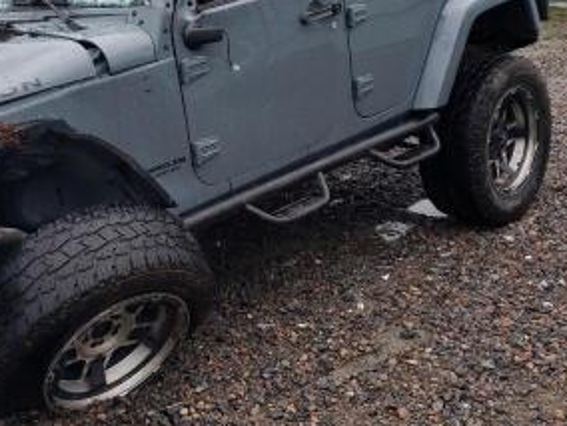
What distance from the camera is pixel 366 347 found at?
4.08 meters

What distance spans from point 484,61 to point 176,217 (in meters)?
2.31

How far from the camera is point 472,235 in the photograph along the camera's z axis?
526 cm

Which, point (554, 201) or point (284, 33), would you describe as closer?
point (284, 33)

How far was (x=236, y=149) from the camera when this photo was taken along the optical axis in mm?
3893

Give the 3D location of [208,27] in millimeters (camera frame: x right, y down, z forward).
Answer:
(-296, -742, 3666)

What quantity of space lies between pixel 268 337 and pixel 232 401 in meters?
0.55

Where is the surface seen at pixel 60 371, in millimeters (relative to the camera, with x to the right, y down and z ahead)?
(-829, 589, 3448)

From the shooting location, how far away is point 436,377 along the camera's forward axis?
12.6ft

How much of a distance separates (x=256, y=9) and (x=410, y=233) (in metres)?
1.91

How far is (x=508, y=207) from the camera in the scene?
5.29m

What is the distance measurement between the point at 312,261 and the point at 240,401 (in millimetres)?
1422

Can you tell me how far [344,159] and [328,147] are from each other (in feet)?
0.38

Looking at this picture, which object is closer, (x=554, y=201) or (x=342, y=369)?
(x=342, y=369)

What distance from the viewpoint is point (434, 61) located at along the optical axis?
475 centimetres

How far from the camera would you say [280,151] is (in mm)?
4095

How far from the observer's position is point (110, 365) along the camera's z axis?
3.59 metres

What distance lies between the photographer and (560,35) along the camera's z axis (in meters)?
11.5

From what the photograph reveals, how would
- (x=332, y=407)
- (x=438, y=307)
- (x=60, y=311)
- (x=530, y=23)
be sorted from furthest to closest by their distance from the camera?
(x=530, y=23)
(x=438, y=307)
(x=332, y=407)
(x=60, y=311)

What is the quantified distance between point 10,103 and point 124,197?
0.62m

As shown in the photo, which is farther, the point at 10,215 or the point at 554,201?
the point at 554,201

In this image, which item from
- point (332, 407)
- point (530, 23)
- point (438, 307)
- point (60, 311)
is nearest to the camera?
point (60, 311)

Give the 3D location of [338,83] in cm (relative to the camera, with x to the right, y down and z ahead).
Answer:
(25, -60, 430)
